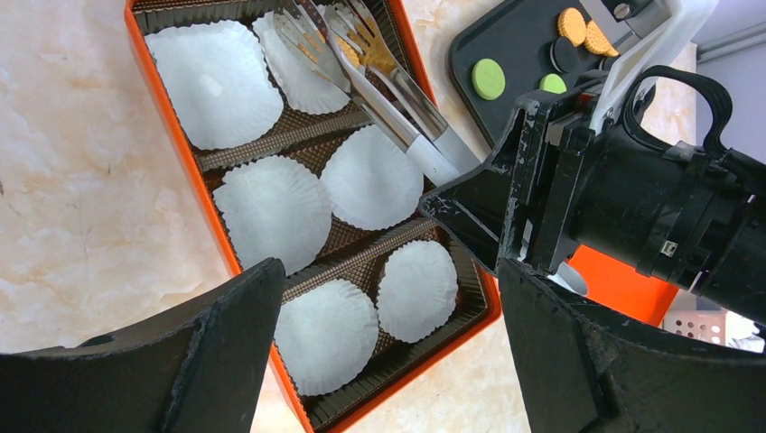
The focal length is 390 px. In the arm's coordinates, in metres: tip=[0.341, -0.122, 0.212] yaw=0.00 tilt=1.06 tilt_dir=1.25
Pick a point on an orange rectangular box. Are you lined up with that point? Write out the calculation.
Orange rectangular box: pixel (355, 253)
Spot straight below the gripper: (272, 261)
Offset right in the picture ~ 0.066 m
Offset up in the picture ~ 0.008 m
Picture right, in the arm's axes = (cos(yaw), sin(yaw)) = (cos(0.00), sin(0.00)) = (1.000, 0.000)
Picture up, in the arm's axes = (-sin(yaw), cos(yaw)) = (0.000, 1.000)
Move = offset right * picture right + offset up * picture up = 0.066 * (1.000, 0.000) + 0.008 * (0.000, 1.000) = (0.066, 0.008) m
New position = tip + move = (0.341, -0.122) + (0.066, 0.008) = (0.407, -0.114) m
Length of the move = sqrt(0.066**2 + 0.008**2) = 0.066 m
Lined up (within 0.02 m)? 0.066 >= 0.02, so no
